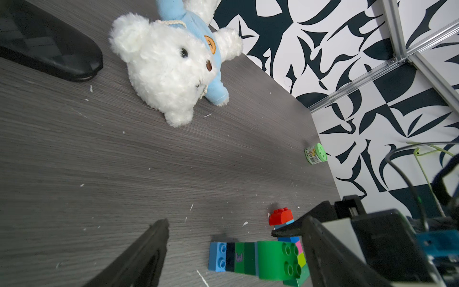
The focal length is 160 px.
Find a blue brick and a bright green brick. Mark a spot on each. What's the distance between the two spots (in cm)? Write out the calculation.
Blue brick: at (217, 250), depth ~ 22.0 cm
Bright green brick: at (279, 267), depth ~ 16.3 cm
Difference in the image plane ~ 7.2 cm
Depth difference = 22.0 - 16.3 = 5.7 cm
Total distance = sqrt(difference in the image plane**2 + depth difference**2) = sqrt(7.2**2 + 5.7**2) = 9.2 cm
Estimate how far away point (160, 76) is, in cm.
20.1
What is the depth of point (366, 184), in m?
0.697
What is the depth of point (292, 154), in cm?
54.1
